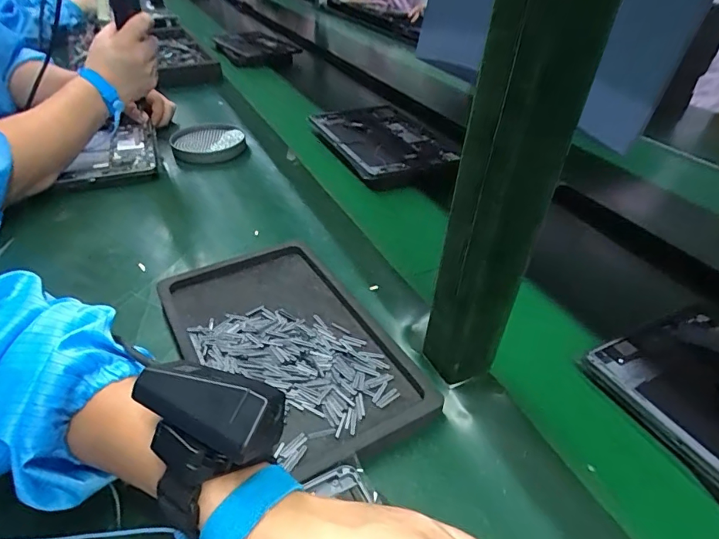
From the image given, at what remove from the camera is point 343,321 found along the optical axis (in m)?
0.404

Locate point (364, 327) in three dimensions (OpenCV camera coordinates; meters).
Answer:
(0.004, 0.051, 0.398)

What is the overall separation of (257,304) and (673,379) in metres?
0.362

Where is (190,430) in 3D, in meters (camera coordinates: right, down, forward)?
(-0.076, 0.073, 0.204)

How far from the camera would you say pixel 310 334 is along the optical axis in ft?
1.274

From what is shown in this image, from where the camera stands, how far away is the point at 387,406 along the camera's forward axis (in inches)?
13.30

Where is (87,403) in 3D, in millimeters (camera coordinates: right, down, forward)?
(-149, 74, 246)

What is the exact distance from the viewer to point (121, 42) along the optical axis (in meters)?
0.630

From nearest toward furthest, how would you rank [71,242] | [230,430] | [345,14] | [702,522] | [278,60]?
[230,430] → [702,522] → [71,242] → [278,60] → [345,14]

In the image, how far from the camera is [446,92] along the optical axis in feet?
3.491

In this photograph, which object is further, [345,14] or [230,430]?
[345,14]

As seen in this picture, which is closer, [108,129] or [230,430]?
[230,430]

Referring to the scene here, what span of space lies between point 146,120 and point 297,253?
18.23 inches

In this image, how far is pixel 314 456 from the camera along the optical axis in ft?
0.997

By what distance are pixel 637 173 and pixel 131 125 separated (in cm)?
82.1

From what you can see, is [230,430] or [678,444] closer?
[230,430]

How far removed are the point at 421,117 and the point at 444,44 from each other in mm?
136

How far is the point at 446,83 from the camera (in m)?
1.032

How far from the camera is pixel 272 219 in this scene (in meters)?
0.568

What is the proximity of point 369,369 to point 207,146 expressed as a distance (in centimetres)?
50.7

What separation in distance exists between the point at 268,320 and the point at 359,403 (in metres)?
0.117

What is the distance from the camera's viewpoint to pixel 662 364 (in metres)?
0.390

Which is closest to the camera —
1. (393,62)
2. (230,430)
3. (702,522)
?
(230,430)
